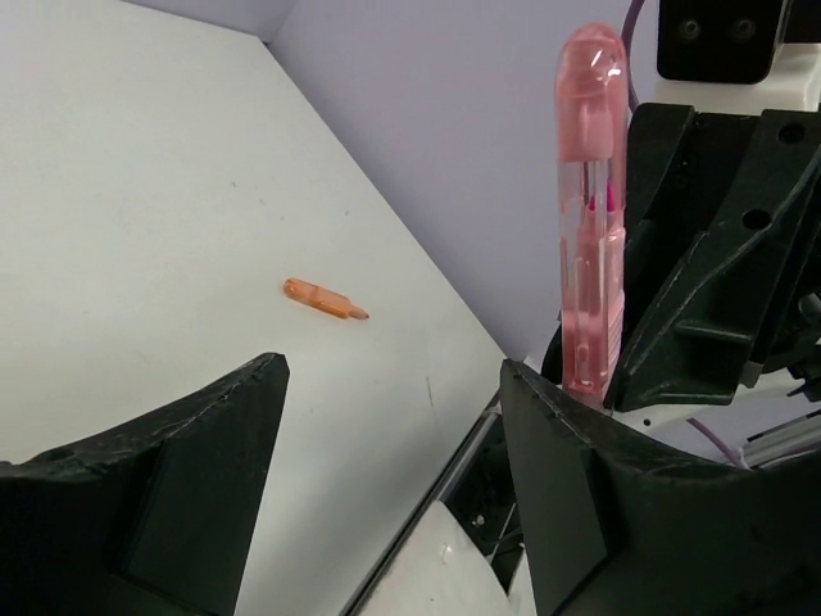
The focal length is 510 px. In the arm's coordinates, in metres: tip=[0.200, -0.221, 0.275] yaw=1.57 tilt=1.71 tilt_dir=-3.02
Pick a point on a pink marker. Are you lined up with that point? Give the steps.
Pink marker: pixel (592, 77)
Going straight down, the gripper lands at: (87, 612)
Offset right in the picture ≈ -0.025 m (measured parallel to the ground, though from here the point appears right of the landing spot)
Offset up in the picture ≈ -0.005 m (measured parallel to the ground, though from here the point appears above the landing spot)
Picture right, in the arm's axes = (cos(yaw), sin(yaw)) = (cos(1.57), sin(1.57)) = (0.001, 1.000)
Picture up, in the arm's axes = (-sin(yaw), cos(yaw)) = (-1.000, 0.001)
Move = offset right · picture right + offset up · picture up = -0.025 · (0.001, 1.000) + (-0.005) · (-1.000, 0.001) = (0.005, -0.025) m
Goal = tip + move = (0.200, -0.221) + (0.005, -0.025) = (0.205, -0.246) m
Distance to move = √(0.005² + (-0.025)²) = 0.025 m
Lined up (within 0.02 m)? 0.025 ≥ 0.02, so no
